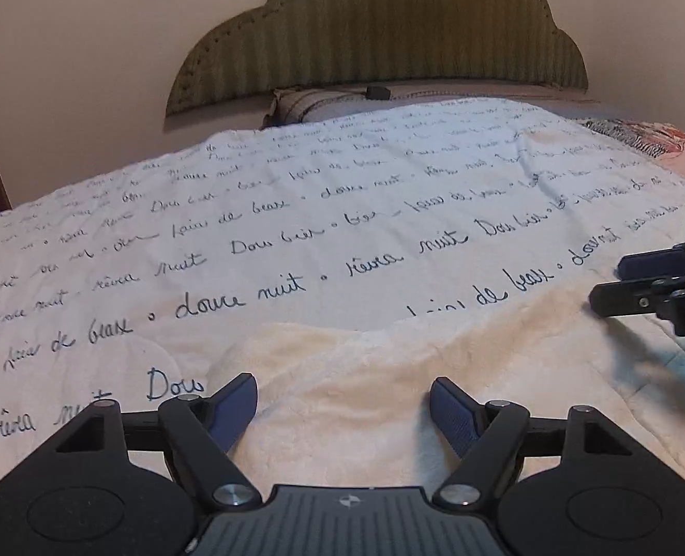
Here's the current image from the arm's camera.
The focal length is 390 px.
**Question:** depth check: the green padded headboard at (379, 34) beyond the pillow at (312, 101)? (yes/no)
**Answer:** Yes.

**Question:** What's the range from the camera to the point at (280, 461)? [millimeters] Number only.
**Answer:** 121

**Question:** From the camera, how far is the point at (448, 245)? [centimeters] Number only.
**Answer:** 29.6

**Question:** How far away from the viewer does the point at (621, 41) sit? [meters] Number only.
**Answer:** 1.454

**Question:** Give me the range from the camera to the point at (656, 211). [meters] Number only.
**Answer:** 0.349

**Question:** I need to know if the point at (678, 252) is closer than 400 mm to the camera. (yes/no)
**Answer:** Yes.

